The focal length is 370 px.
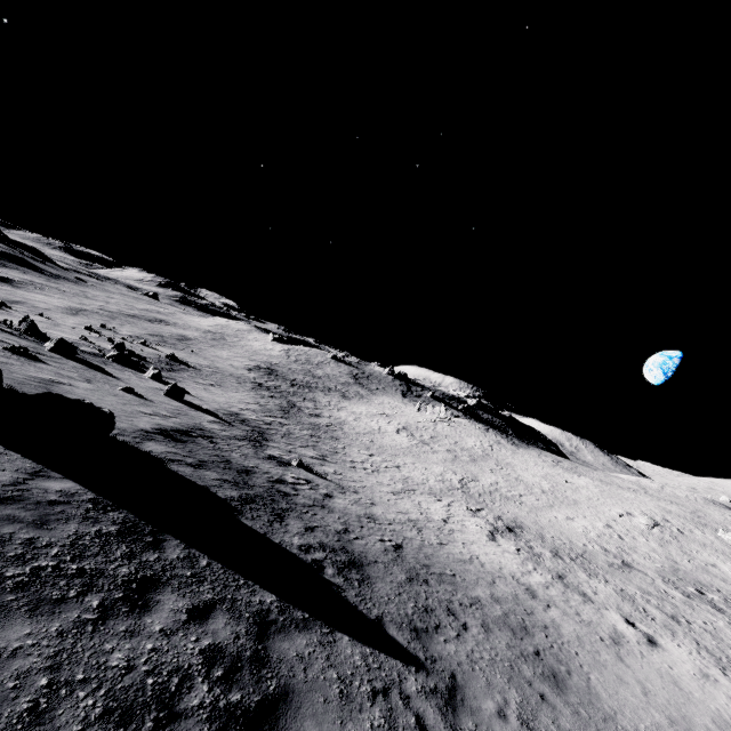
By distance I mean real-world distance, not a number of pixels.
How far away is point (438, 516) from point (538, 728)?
15.2 metres

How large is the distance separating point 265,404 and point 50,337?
21.2 meters

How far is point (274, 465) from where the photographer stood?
18.5 metres

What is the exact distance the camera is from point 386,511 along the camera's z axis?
18859 millimetres

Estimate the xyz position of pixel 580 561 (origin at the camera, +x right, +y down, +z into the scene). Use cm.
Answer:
(1260, 1146, 2139)

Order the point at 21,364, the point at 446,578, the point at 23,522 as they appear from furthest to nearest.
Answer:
1. the point at 21,364
2. the point at 446,578
3. the point at 23,522

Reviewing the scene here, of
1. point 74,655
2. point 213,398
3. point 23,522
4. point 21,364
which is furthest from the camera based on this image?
point 213,398

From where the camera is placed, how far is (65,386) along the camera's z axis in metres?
16.4

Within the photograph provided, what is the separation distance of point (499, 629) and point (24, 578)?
37.1ft

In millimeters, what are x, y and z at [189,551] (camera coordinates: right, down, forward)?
(-3702, 3894, 7668)

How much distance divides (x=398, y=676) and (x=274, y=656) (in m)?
2.58

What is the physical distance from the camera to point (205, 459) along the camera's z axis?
14211 millimetres

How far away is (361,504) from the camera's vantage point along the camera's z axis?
18.1m

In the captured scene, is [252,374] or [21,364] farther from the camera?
[252,374]

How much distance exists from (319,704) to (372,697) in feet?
3.77

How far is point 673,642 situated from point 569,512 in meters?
19.9

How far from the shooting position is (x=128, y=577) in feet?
20.2

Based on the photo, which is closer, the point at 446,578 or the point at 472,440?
the point at 446,578

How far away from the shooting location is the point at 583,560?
71.3 ft

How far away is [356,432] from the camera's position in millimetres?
47219

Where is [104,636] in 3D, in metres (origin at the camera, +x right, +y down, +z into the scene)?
(-3.52, 3.66, 4.93)

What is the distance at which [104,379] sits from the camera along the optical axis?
23047mm

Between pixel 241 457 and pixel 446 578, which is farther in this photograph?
pixel 241 457
